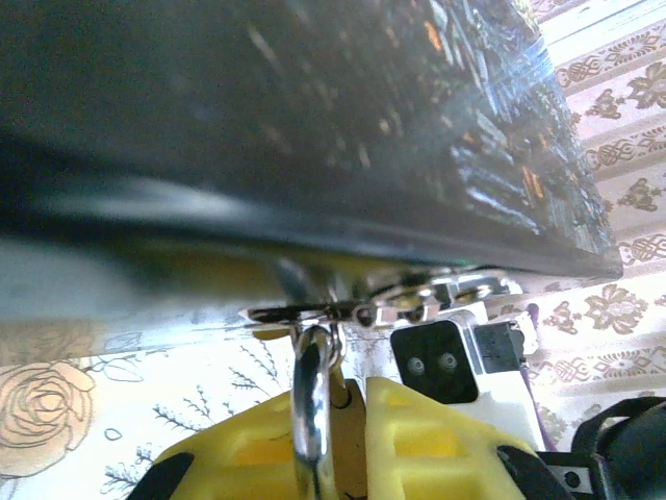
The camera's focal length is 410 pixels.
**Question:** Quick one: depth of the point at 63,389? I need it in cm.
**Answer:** 9.9 cm.

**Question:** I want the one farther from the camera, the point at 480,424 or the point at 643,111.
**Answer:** The point at 643,111.

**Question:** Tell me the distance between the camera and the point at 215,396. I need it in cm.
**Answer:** 13.7 cm.

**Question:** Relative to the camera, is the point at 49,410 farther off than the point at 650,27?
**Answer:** No.

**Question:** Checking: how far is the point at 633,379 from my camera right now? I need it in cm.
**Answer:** 52.3 cm.

